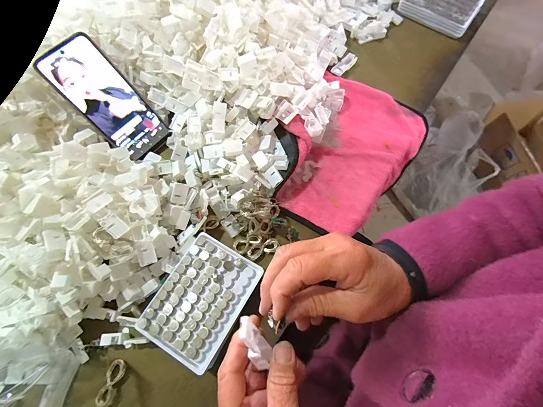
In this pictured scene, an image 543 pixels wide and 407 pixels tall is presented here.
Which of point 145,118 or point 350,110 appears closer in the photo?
point 145,118

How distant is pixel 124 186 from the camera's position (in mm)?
343

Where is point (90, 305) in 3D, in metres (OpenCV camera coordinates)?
(-0.219, 0.124, 0.336)

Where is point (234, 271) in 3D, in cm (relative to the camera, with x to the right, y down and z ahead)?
(-4.5, 8.3, 33.8)

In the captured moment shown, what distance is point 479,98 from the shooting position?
4.423 ft

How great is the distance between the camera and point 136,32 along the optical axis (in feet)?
1.229

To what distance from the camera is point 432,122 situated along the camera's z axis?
3.966 feet

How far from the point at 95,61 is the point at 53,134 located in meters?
0.112

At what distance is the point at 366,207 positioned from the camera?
40.2cm

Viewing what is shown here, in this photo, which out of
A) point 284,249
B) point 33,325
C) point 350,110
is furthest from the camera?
point 350,110

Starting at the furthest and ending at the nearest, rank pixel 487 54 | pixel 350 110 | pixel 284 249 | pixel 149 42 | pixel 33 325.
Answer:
pixel 487 54, pixel 350 110, pixel 149 42, pixel 33 325, pixel 284 249

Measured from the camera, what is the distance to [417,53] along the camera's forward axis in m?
0.509

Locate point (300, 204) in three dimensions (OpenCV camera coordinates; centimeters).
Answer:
(4.2, 0.1, 40.0)

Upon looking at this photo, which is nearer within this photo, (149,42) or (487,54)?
(149,42)

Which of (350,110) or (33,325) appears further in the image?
(350,110)

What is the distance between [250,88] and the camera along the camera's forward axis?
401mm

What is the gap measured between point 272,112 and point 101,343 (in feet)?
1.209

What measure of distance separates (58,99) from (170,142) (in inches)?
5.78

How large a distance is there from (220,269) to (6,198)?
0.261m

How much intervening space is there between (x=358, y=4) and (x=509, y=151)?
78.1 centimetres

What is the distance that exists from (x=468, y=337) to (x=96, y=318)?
1.233 feet

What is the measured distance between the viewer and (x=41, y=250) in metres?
0.292

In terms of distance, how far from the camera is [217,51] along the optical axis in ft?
1.246
